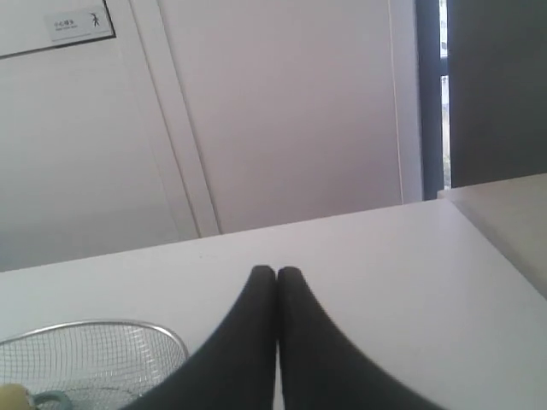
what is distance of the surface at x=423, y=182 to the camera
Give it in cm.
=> The depth is 124.7 cm.
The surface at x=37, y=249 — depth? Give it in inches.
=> The surface at x=37, y=249 sits about 48.9 in away.
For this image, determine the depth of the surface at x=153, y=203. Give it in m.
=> Its depth is about 1.202 m.
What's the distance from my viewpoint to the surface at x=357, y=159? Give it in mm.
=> Its depth is about 1174 mm.
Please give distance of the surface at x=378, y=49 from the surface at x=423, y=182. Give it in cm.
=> Roughly 42.0 cm in a straight line.
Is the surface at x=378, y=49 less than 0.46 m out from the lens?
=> no
